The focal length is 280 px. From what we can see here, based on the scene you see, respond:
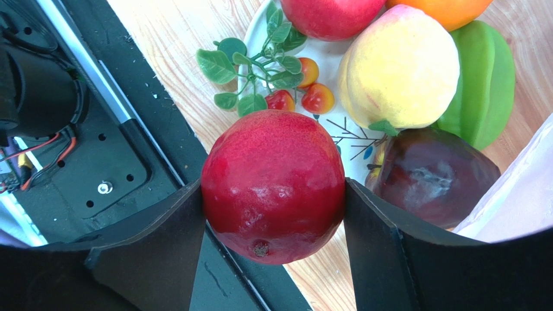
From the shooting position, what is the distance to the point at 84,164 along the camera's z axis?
9.04 inches

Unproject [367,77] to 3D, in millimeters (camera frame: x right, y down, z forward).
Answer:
(58, -47, 170)

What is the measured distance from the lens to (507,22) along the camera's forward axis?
0.246 meters

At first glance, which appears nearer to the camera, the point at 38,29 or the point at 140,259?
the point at 140,259

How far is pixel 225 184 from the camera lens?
0.117 metres

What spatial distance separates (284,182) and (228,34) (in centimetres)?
17.5

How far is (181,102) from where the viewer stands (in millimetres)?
239

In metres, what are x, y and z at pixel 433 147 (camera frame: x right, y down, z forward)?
(0.103, -0.005, 0.178)

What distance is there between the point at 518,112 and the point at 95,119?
372 mm

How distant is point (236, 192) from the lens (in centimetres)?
11.4

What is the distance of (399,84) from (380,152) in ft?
0.225

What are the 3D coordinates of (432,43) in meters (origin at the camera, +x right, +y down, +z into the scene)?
(0.092, -0.064, 0.159)

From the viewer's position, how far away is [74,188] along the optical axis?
231 millimetres

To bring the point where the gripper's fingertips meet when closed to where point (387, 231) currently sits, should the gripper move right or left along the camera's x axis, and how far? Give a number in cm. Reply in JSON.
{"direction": "right", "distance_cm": 3.4}

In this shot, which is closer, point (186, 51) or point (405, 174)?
point (405, 174)

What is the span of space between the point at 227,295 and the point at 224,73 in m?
0.194

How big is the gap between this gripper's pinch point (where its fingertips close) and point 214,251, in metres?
0.132

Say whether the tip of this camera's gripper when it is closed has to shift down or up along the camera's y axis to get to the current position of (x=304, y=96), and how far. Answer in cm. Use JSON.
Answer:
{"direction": "up", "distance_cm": 6.2}

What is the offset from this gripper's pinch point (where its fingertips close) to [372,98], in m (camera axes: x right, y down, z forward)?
(0.062, -0.052, 0.022)

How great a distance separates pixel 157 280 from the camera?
0.083 meters

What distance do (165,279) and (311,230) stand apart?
2.32 inches

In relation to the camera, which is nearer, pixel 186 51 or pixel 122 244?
pixel 122 244

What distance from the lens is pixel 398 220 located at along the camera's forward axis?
0.284 feet

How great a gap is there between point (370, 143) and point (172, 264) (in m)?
0.193

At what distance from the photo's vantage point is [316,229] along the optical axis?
0.118 m

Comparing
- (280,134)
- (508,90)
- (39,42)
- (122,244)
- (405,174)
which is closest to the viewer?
(122,244)

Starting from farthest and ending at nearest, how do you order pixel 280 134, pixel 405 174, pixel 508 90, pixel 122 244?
1. pixel 508 90
2. pixel 405 174
3. pixel 280 134
4. pixel 122 244
